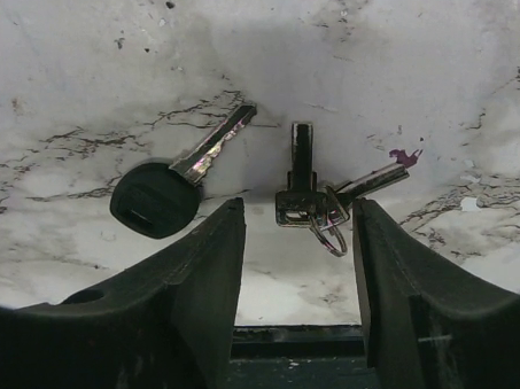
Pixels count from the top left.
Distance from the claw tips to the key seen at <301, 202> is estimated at 0.3 cm.
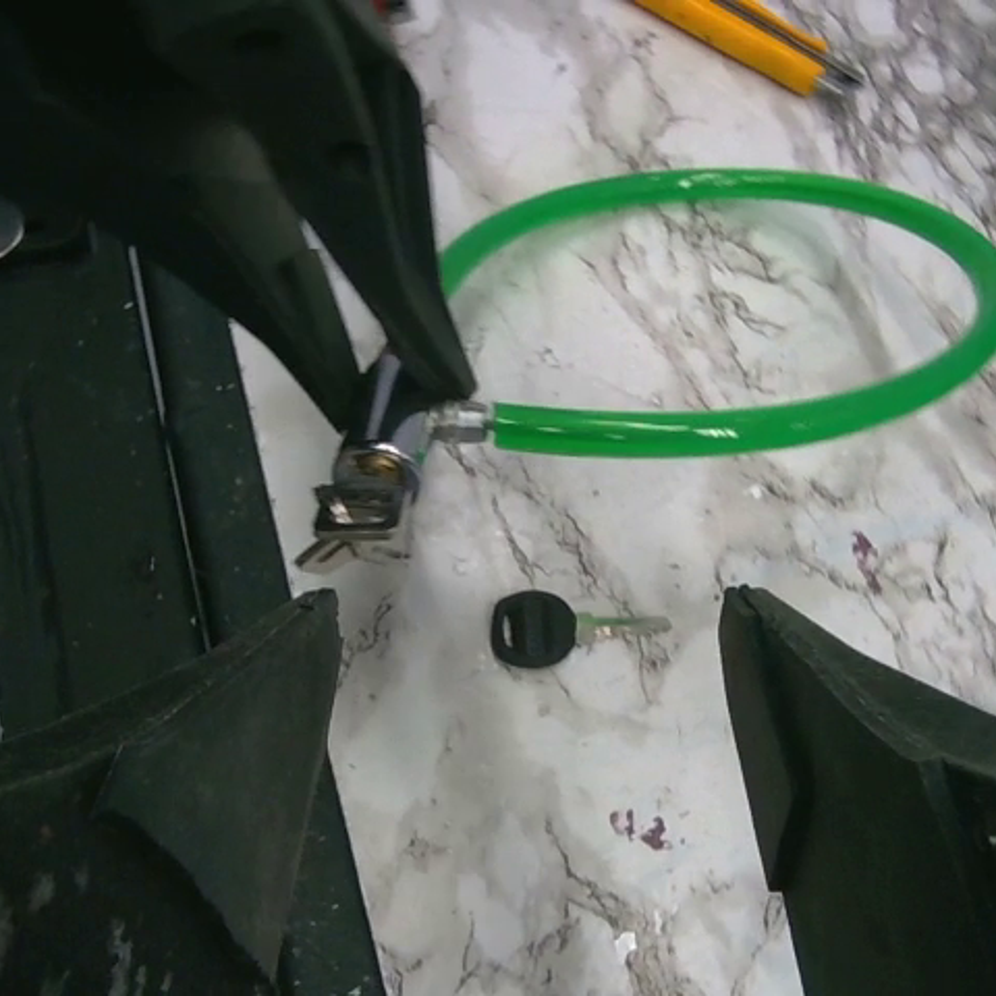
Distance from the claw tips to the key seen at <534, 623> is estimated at 13.1 cm.
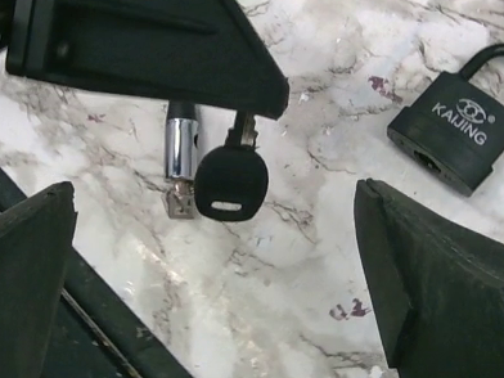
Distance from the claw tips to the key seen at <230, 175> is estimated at 3.0 cm.
